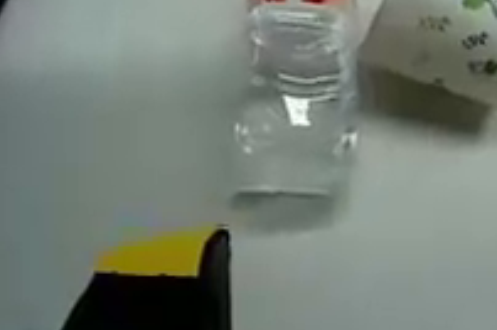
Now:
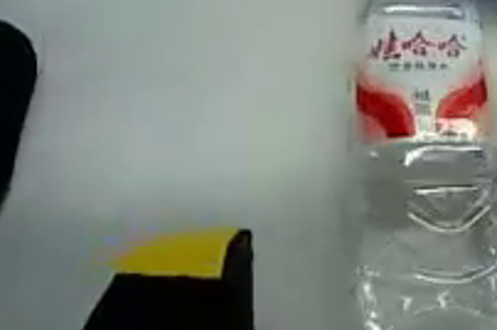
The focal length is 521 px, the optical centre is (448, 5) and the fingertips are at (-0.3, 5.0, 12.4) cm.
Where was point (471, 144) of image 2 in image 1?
[329, 14]
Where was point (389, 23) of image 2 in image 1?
out of view
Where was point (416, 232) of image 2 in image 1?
[285, 97]
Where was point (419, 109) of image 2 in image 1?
out of view
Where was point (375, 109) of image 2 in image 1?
out of view
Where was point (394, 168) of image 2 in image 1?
[269, 35]
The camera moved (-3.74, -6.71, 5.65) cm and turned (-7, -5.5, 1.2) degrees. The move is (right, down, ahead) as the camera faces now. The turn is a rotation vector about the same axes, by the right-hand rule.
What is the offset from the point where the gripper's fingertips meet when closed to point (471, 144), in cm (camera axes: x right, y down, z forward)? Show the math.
Same point in image 1: (329, 14)
Lens distortion: small
Without the rotation = (329, 14) rotated by (7, 5.5, -1.2) degrees = (380, -48)
Parallax in y = -48 - 144 = -192 px
Pixels from centre = -48 - 5 = -53 px
Depth = (focal length * move down - pixels from centre * move ahead) / parallax = (521 * (-6.71) - (-53) * 5.65) / (-192) = (-3495.91 - (-299.45)) / (-192) = -3196.46 / (-192) = 16.6 cm
Right of the camera = (x - centre x) * depth / focal length = (471 - 448) * 16.6 / 521 = 0.7 cm
Down from the camera = (y - centre y) * depth / focal length = (144 - 5) * 16.6 / 521 = 4.4 cm
From the fingertips = (right, down, depth) - fingertips = (0.7, 4.4, 16.6) - (-0.3, 5.0, 12.4) = (1.0, -0.6, 4.2) cm
Is that point where the fingertips would close? no
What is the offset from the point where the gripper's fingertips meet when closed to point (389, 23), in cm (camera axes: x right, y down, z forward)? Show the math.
Same point in image 1: out of view, so can't triangulate
Estimated depth: about 18.3 cm
Right of the camera = (x - centre x) * depth / focal length = (389 - 448) * 18.3 / 521 = -2.1 cm
Down from the camera = (y - centre y) * depth / focal length = (23 - 5) * 18.3 / 521 = 0.6 cm
From the fingertips = (right, down, depth) - fingertips = (-2.1, 0.6, 18.3) - (-0.3, 5.0, 12.4) = (-1.8, -4.4, 5.9) cm
Is that point where the fingertips would close? no
